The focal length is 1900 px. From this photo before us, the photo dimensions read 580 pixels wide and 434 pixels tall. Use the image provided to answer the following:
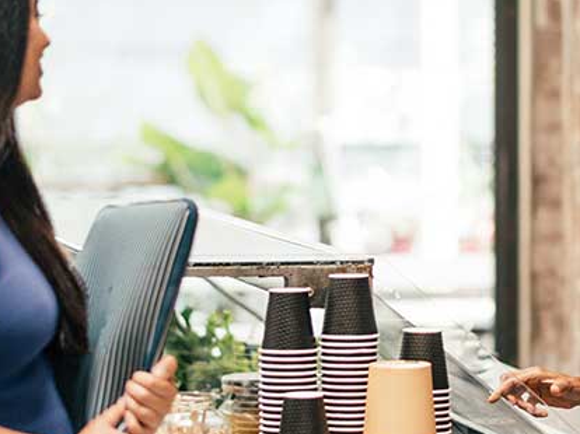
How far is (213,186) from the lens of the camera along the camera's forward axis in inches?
273

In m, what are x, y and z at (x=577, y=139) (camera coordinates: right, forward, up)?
(1.01, 6.61, 0.27)

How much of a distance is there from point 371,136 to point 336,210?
12.0 inches

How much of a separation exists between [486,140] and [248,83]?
0.90m

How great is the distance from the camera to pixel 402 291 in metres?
3.56

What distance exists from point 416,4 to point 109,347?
4878mm

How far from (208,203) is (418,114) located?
851 mm

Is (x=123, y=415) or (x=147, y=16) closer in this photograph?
(x=123, y=415)

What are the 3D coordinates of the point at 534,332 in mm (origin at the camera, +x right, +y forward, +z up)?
(874, 6753, -413)

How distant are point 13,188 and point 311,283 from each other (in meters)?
0.89

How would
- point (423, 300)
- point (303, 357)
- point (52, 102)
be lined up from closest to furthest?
point (303, 357), point (423, 300), point (52, 102)

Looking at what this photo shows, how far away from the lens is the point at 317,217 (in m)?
7.00

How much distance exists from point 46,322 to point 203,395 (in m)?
0.66

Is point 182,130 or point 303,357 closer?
point 303,357

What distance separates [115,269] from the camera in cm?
242

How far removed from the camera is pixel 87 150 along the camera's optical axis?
6890 millimetres

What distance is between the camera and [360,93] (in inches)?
277

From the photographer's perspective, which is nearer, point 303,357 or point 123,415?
point 123,415

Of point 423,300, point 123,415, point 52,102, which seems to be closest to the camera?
point 123,415

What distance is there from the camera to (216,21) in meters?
6.96

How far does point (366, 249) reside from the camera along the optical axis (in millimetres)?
6982

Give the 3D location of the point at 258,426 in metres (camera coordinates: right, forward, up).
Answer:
(-0.05, 2.89, -0.32)

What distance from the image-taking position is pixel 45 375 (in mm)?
2217
